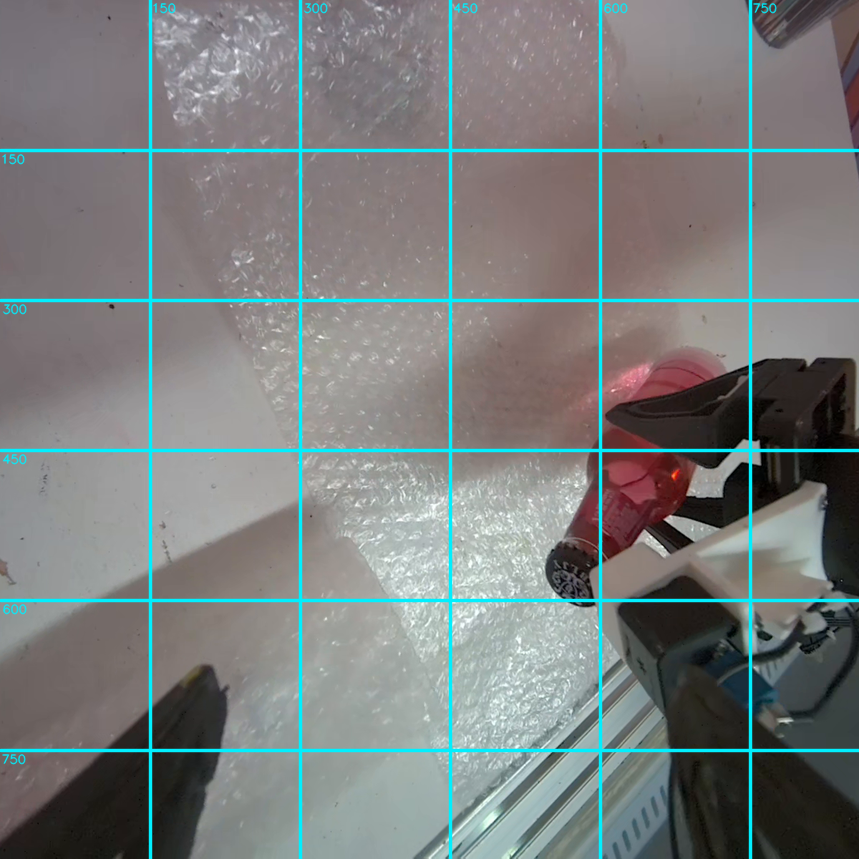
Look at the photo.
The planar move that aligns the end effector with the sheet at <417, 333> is 1.1 cm to the left and 0.7 cm up.
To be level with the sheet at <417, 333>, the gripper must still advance 20.3 cm.
